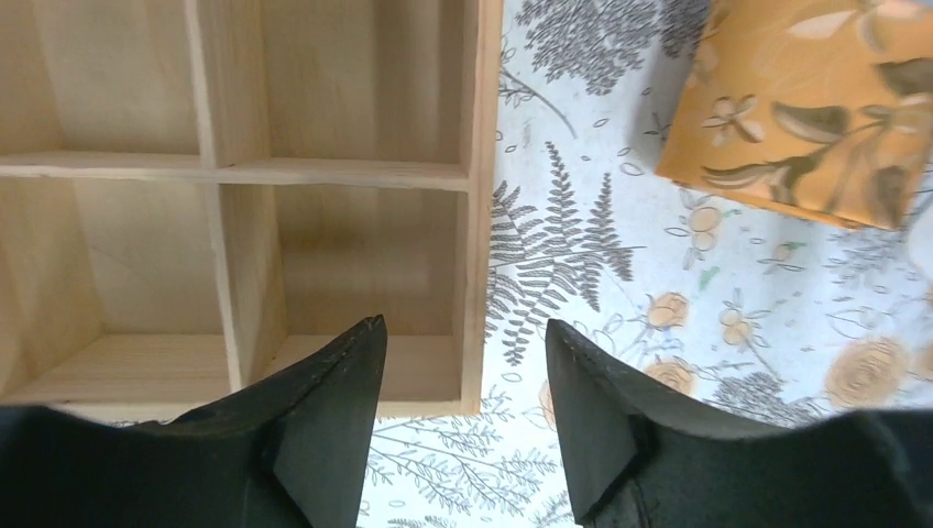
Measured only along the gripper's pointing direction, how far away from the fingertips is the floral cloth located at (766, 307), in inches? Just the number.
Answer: 1.8
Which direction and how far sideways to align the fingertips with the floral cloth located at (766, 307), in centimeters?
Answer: 14.2 right
